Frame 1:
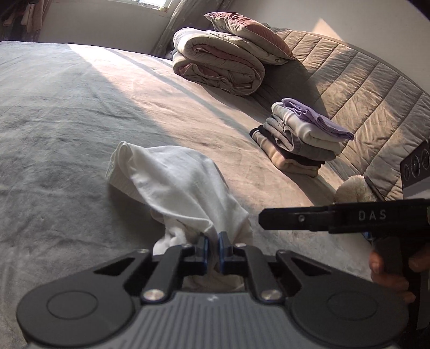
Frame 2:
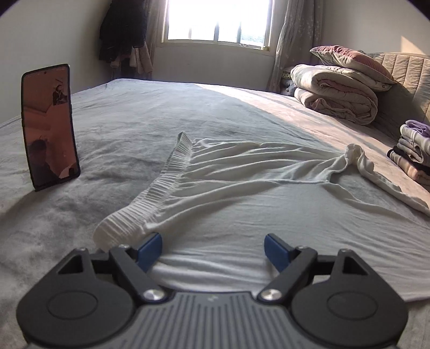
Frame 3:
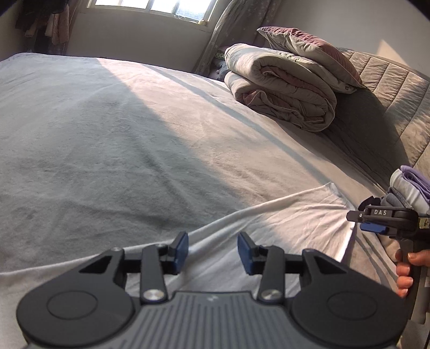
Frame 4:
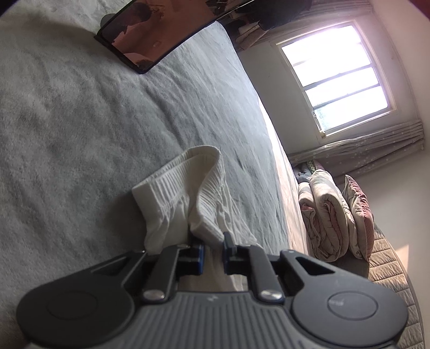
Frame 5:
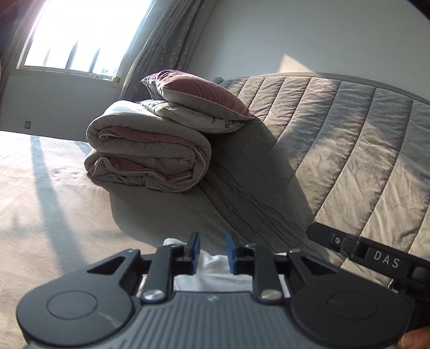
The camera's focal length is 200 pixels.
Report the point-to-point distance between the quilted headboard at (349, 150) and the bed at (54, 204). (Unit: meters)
~0.854 m
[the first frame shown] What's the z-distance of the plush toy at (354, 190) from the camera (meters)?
~0.528 m
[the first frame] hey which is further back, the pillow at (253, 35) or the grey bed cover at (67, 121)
The pillow
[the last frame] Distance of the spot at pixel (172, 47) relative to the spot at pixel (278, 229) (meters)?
~2.179 m
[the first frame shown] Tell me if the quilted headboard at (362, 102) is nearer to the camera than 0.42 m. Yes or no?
No
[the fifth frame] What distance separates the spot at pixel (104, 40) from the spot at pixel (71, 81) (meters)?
~0.627 m
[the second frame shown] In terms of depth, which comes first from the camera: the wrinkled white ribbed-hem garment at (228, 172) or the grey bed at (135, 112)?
The wrinkled white ribbed-hem garment
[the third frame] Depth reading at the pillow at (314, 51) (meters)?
~0.648 m
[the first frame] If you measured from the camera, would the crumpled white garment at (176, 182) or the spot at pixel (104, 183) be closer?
The crumpled white garment at (176, 182)
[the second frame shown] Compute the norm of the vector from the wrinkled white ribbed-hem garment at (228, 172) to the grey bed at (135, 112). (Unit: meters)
~0.390 m
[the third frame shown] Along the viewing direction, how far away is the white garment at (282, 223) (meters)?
~0.246 m
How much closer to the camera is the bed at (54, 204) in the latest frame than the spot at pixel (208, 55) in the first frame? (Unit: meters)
0.445 m
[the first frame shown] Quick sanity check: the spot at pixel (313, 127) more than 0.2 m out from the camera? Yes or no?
Yes
